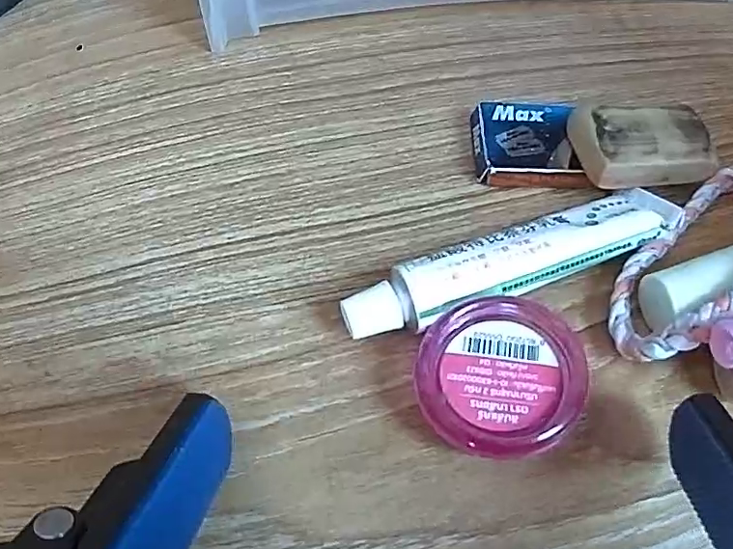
If the arm slides the eraser to the right in the image, does that move it away from or toward the white tube?
away from
If the eraser is going to bump into the round pink jar by moving sideways, it has to move which way in the picture, right or left?
left
With col = 1 - int(2 * x / width), which index would the round pink jar get, column 1 or column 0?
column 0
Is the white tube farther from the left or right edge of the photo?
left
